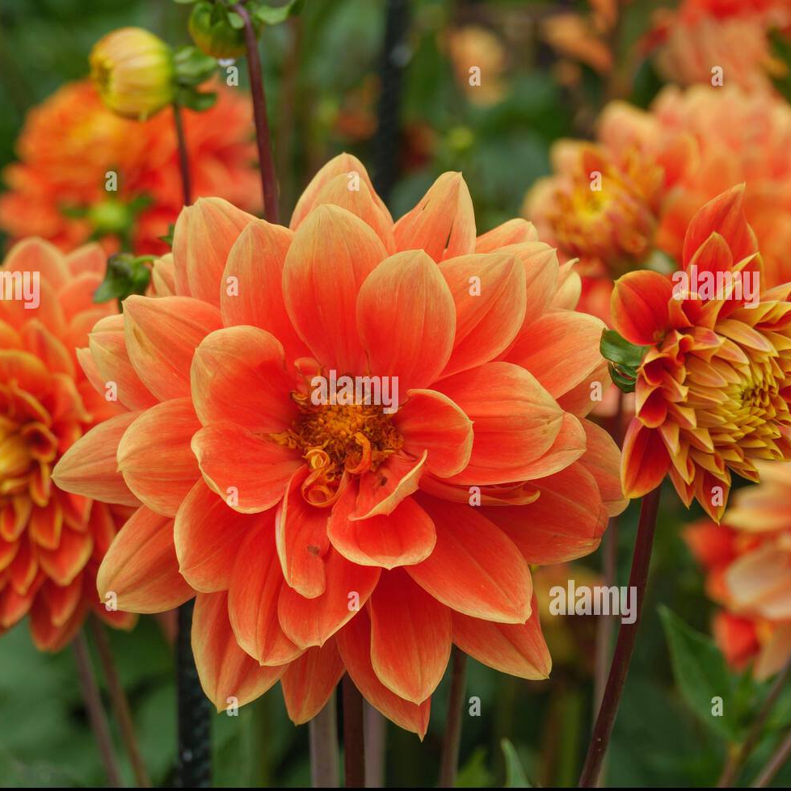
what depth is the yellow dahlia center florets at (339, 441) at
Estimated at 36.0 cm.
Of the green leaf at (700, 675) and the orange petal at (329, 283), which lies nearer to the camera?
It's the orange petal.
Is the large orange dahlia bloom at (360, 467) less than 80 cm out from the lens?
Yes.
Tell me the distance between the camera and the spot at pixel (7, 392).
The camera is 40.5 cm from the spot at pixel (7, 392).
